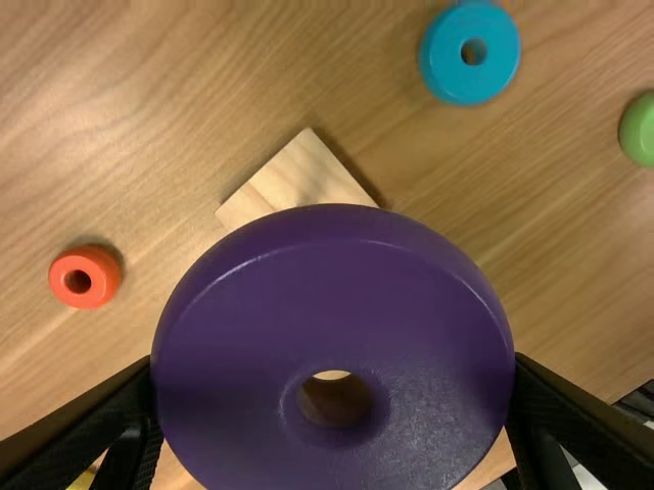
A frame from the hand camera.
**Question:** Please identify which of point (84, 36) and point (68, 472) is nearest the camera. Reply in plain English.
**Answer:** Point (68, 472).

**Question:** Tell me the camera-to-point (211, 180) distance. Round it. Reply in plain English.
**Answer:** 11 inches from the camera.

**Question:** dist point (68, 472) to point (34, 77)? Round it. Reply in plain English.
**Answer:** Around 11 inches.

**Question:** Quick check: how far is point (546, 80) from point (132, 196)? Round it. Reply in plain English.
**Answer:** Around 12 inches, point to point.

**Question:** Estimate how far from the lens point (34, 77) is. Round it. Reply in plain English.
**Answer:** Roughly 10 inches from the viewpoint.

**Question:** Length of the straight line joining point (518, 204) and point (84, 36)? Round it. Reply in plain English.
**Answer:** It comes to 12 inches.

